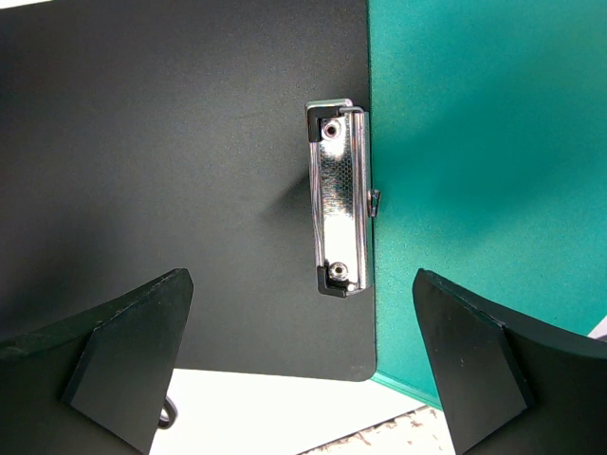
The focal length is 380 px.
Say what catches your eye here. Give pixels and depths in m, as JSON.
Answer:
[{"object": "metal clip", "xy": [340, 199], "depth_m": 0.174}, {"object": "green folder", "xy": [474, 190], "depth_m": 0.176}]

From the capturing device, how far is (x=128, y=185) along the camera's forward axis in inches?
8.82

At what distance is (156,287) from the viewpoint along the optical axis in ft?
0.391

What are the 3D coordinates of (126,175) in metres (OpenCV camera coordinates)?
(-0.103, -0.030, 0.221)

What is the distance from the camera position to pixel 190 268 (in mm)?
239

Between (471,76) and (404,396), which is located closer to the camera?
(471,76)

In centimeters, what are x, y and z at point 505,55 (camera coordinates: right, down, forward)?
(8.5, -7.0, 15.3)

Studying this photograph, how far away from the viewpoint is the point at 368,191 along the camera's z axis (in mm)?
177

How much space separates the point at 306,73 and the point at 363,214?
0.236 ft

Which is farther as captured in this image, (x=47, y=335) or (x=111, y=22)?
(x=111, y=22)

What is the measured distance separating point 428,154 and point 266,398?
0.208 metres

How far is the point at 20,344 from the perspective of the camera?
74mm

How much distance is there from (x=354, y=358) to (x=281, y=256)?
8.3cm

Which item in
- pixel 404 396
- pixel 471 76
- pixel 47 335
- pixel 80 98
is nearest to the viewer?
pixel 47 335

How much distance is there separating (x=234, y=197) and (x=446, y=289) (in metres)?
0.131

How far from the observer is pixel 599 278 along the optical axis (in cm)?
17.6

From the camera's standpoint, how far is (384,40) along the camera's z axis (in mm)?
161

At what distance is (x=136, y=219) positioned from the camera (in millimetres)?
233
